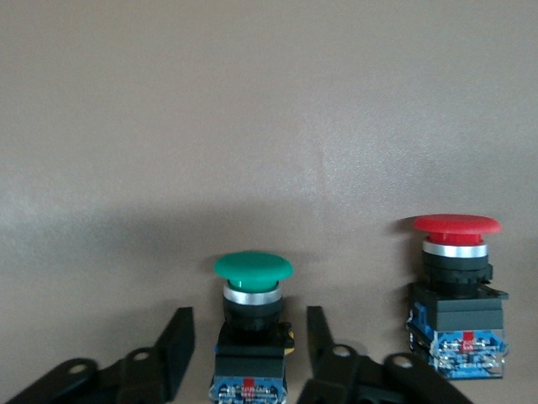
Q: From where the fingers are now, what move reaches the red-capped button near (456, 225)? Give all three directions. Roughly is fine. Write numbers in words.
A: right one hundred millimetres / up fifty millimetres / back four millimetres
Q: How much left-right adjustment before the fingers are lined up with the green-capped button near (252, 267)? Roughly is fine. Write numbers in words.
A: right two millimetres
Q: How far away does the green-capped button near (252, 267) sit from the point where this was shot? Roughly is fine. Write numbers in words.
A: one hundred fifty-six millimetres
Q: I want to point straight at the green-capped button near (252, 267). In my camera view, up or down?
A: up
